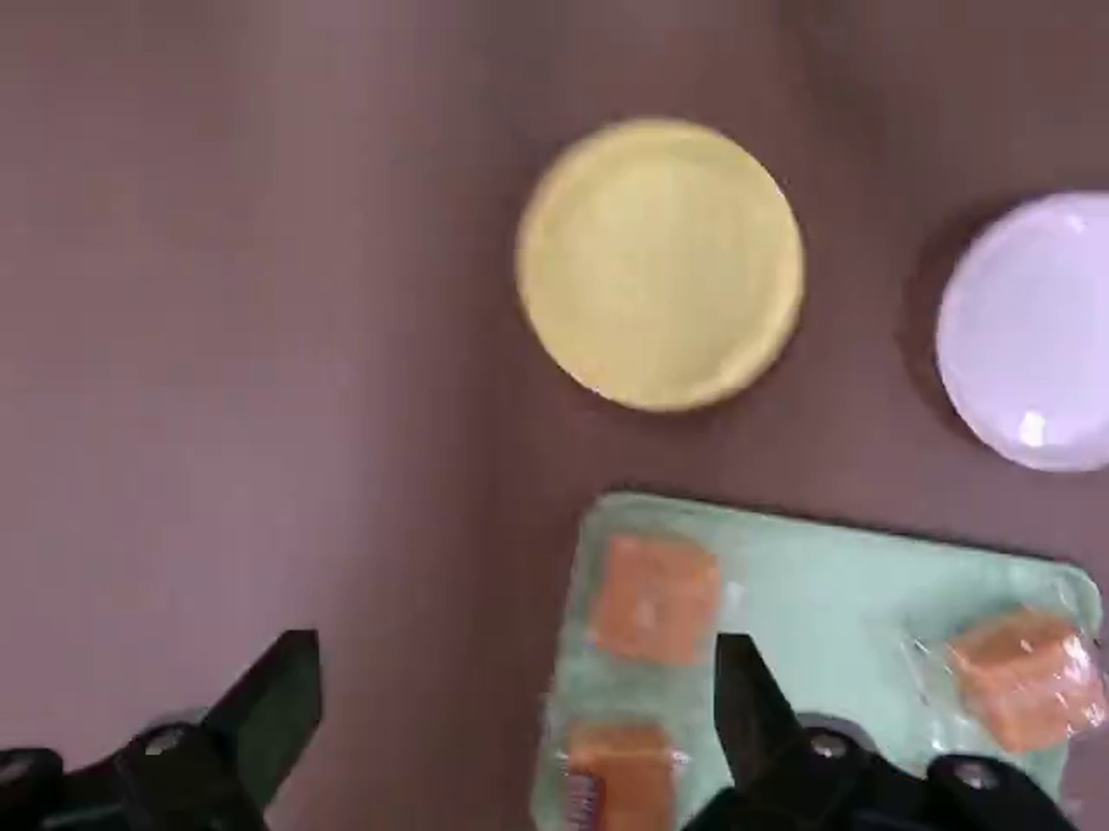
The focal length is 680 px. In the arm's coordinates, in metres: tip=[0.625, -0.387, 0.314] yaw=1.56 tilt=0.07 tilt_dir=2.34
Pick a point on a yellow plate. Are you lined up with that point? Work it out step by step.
Yellow plate: pixel (661, 276)
Where the gripper would land: (529, 464)
Offset right in the picture ~ 0.089 m
Offset up in the picture ~ 0.129 m
Picture right, in the arm's axes = (cos(yaw), sin(yaw)) = (cos(1.56), sin(1.56)) = (0.011, 1.000)
Picture up, in the arm's axes = (-sin(yaw), cos(yaw)) = (-1.000, 0.011)
Move = offset right * picture right + offset up * picture up = 0.089 * (0.011, 1.000) + 0.129 * (-1.000, 0.011) = (-0.128, 0.090) m
Target = tip + move = (0.625, -0.387) + (-0.128, 0.090) = (0.497, -0.297) m
Distance to move = sqrt((-0.128)**2 + 0.090**2) = 0.156 m
Lined up (within 0.02 m)? 0.156 >= 0.02, so no
